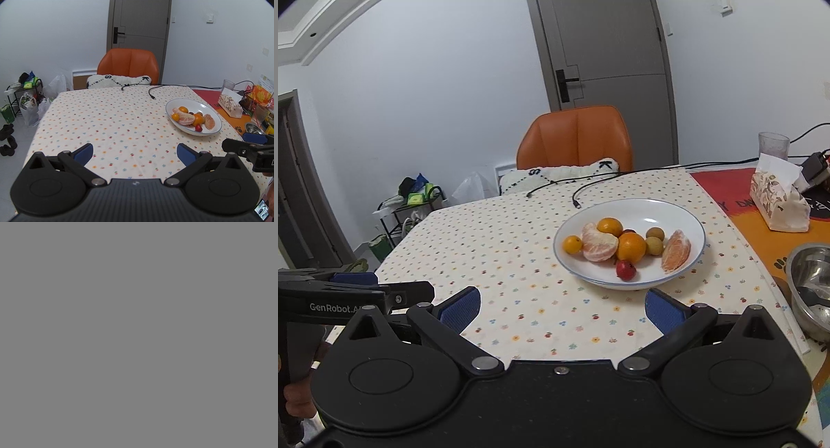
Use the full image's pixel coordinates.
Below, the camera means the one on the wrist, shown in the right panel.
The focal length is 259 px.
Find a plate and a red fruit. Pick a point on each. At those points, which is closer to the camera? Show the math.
Plate: pixel (689, 220), depth ≈ 34.0 cm
Red fruit: pixel (625, 269), depth ≈ 29.7 cm
Comparison: 29.7 < 34.0
Closer: red fruit
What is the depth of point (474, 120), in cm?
169.7
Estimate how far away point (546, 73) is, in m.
1.516
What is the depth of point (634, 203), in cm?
41.3
